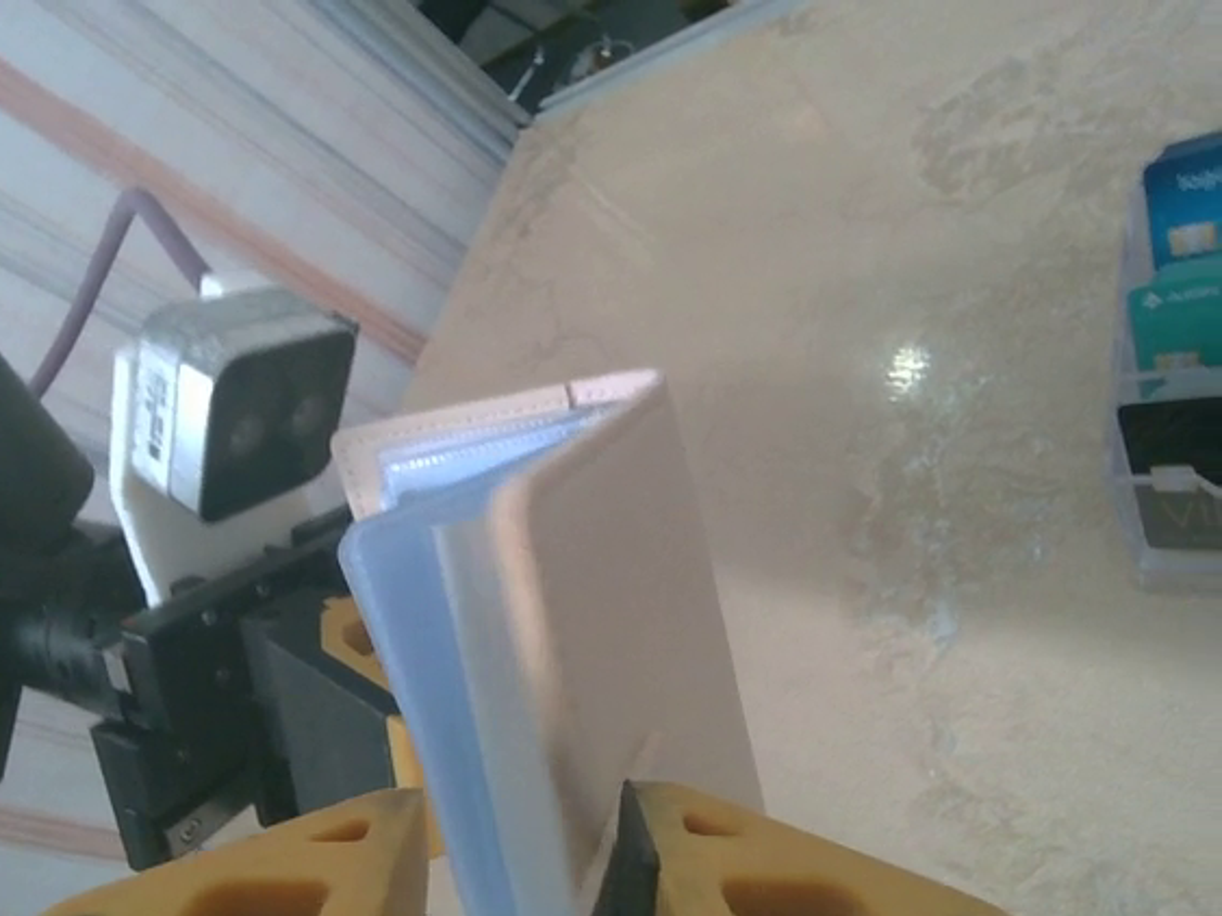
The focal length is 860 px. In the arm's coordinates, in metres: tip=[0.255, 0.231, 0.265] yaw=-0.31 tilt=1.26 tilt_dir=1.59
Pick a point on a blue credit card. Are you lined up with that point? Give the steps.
Blue credit card: pixel (1186, 174)
Where the gripper would land, going straight down: (578, 839)
Gap right in the image: about 0.105 m
Gap up in the image: about 0.210 m
Image right, in the arm's axes = (cos(yaw), sin(yaw)) = (cos(-0.31), sin(-0.31)) = (0.952, -0.305)
Image up, in the arm's axes = (-sin(yaw), cos(yaw)) = (0.305, 0.952)
Move = gap right * image right + gap up * image up = 0.105 * (0.952, -0.305) + 0.210 * (0.305, 0.952) = (0.164, 0.168) m
Target = tip + move = (0.255, 0.231) + (0.164, 0.168) = (0.419, 0.399) m
Length of the move = sqrt(0.164^2 + 0.168^2) = 0.235 m
Lined up (within 0.02 m)? 0.235 >= 0.02, so no
